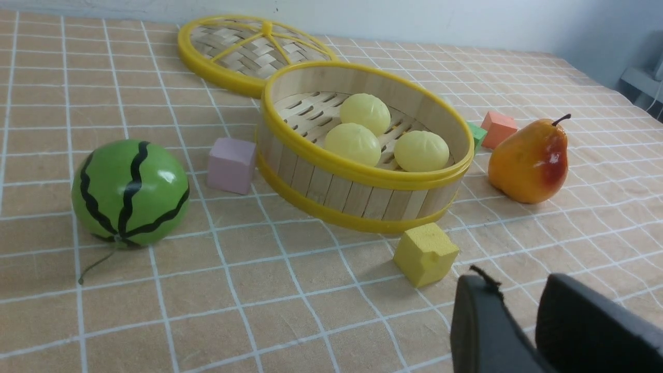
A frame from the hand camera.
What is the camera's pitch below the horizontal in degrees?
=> 36 degrees
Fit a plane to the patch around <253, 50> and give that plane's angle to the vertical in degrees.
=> 82 degrees
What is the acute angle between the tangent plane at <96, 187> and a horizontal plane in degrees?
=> 51 degrees
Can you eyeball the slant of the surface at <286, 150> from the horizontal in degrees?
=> 86 degrees
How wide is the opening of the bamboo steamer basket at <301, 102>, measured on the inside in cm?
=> 21 centimeters
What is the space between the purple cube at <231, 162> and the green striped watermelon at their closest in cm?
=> 6 centimeters
